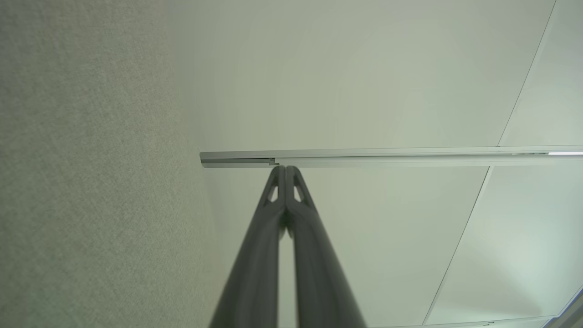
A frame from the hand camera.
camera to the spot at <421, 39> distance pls about 0.594 meters
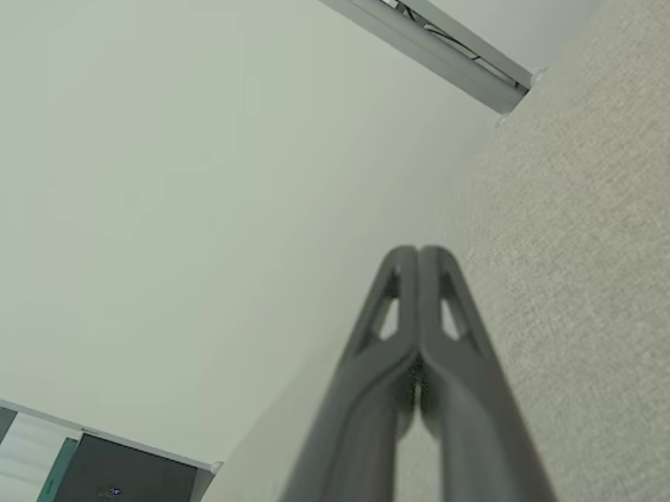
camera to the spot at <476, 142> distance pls about 0.735 meters
